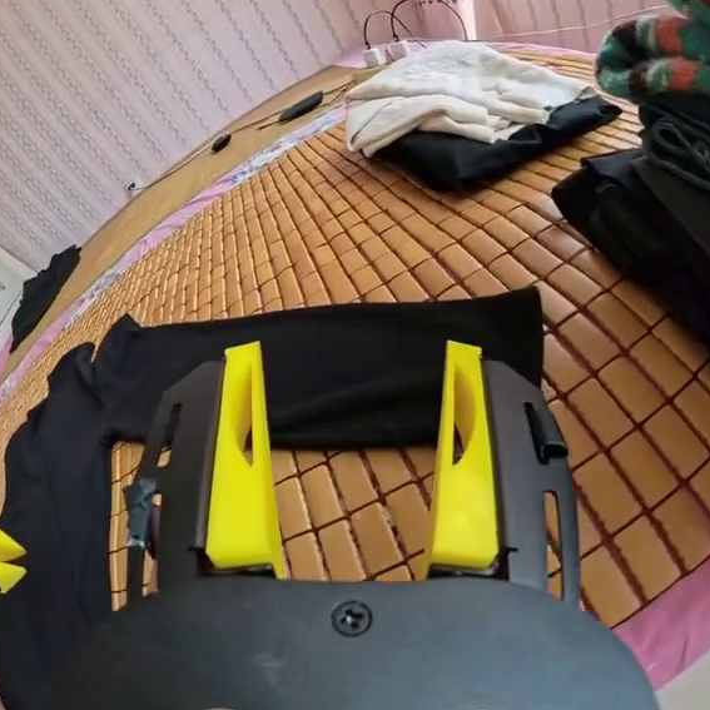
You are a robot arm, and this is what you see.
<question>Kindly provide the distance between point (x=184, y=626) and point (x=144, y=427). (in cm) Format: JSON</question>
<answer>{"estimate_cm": 33.8}</answer>
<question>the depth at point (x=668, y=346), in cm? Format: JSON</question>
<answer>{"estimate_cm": 15.8}</answer>
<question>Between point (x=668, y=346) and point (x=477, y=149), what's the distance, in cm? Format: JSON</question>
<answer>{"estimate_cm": 23.9}</answer>
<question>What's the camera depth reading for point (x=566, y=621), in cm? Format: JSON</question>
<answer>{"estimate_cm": 4.1}</answer>
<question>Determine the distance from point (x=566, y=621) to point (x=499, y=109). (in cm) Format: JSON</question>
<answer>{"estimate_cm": 41.0}</answer>
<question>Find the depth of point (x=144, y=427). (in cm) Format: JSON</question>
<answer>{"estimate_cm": 32.0}</answer>
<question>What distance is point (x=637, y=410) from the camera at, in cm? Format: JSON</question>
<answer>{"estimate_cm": 15.2}</answer>
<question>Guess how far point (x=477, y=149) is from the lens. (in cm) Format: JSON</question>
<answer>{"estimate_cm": 28.7}</answer>
